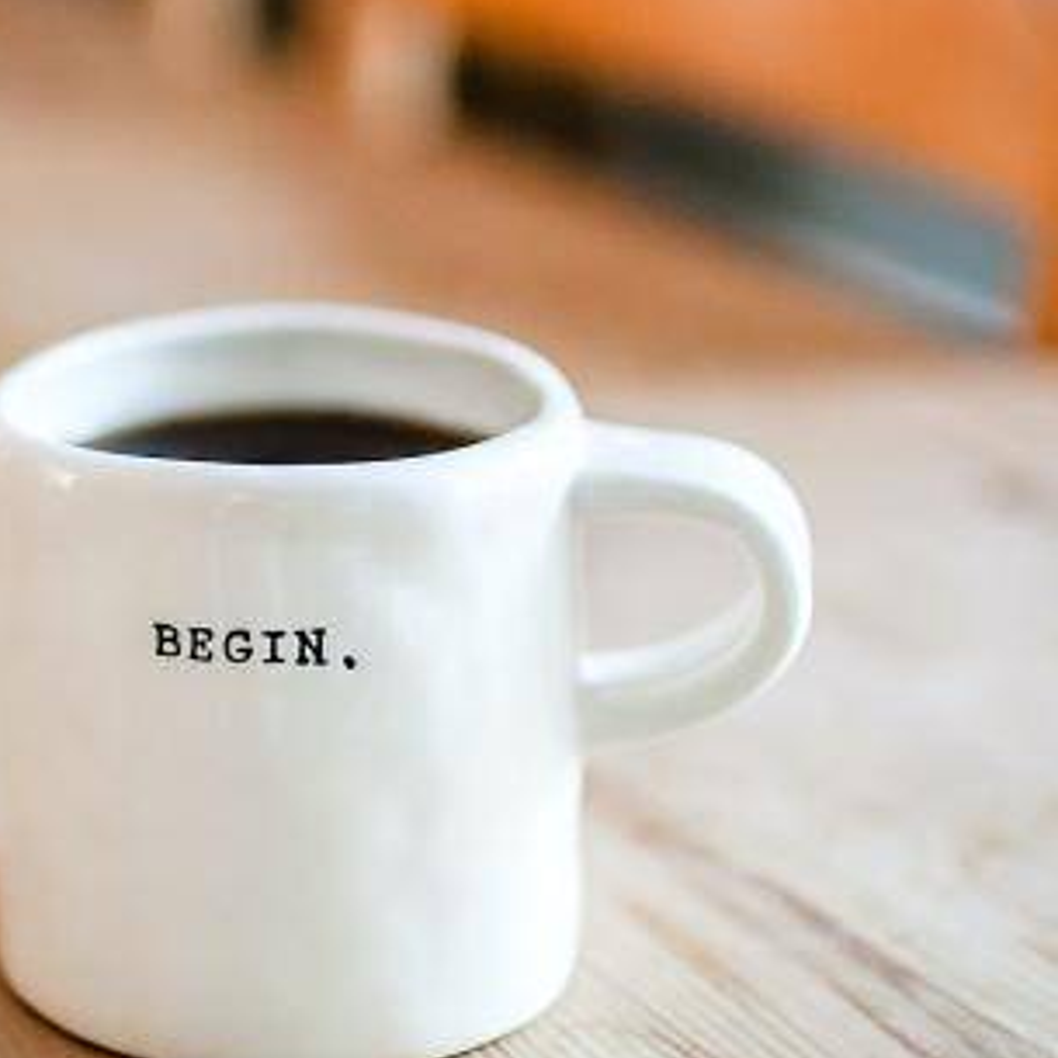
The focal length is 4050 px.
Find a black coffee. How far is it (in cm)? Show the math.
Pixel: (286, 435)
Edge pixels: (91, 442), (483, 435)
Apparent span = sqrt((483 - 91)^2 + (442 - 435)^2) = 392 px
True span ≈ 5.8 cm
Depth = focal length * true span / apparent span = 4050 * 5.8 / 392 = 59.9 cm
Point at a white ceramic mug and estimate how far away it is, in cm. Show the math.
Pixel: (324, 688)
Edge pixels: (46, 1014), (567, 383)
Apparent span = sqrt((567 - 46)^2 + (1014 - 383)^2) = 818 px
True span ≈ 11.3 cm
Depth = focal length * true span / apparent span = 4050 * 11.3 / 818 = 55.9 cm
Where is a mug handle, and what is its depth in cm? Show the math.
Pixel: (723, 636)
Edge pixels: (685, 723), (705, 438)
Apparent span = sqrt((705 - 685)^2 + (723 - 438)^2) = 286 px
True span ≈ 4.0 cm
Depth = focal length * true span / apparent span = 4050 * 4.0 / 286 = 56.6 cm
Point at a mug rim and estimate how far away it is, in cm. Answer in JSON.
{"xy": [272, 317], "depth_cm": 61.1}
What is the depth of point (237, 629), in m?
0.548
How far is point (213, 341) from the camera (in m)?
0.609
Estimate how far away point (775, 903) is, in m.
0.614
